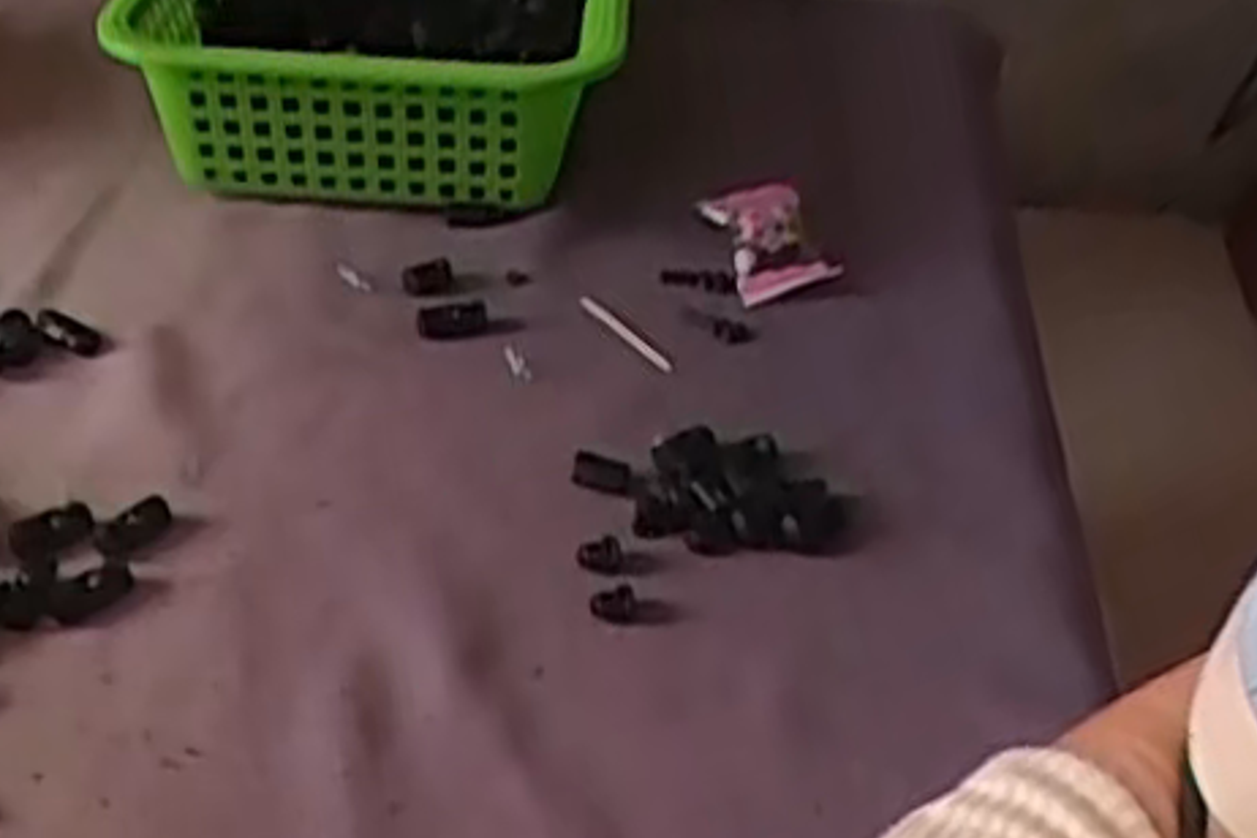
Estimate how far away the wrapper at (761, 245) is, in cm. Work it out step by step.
Edge pixels: (743, 189), (794, 296)
Actual span ≈ 5.0 cm
Apparent span = sqrt((794 - 743)^2 + (296 - 189)^2) = 119 px
Focal length ≈ 1620 px
Depth = focal length * actual span / apparent span = 1620 * 5.0 / 119 = 68.1 cm
